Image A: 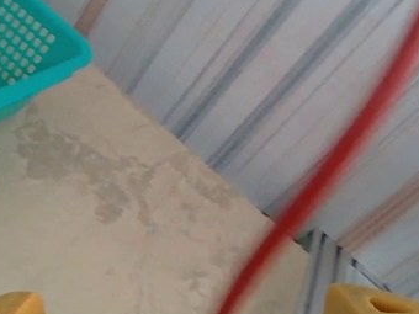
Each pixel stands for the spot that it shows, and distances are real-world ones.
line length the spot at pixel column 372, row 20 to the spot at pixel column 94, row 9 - 0.401 m.
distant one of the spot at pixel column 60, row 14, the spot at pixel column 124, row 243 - The spot at pixel column 60, row 14.
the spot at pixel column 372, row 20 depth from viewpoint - 0.609 m.
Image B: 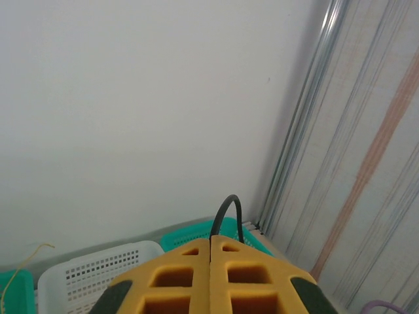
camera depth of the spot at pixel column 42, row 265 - 0.633 m.
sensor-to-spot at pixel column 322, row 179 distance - 0.792 m.
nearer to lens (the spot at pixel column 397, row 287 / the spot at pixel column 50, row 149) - The spot at pixel column 50, row 149.
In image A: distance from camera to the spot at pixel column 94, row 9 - 0.718 m.
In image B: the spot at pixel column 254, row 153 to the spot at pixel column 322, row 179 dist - 0.234 m.
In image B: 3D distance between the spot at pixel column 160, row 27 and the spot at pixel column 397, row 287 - 0.856 m.
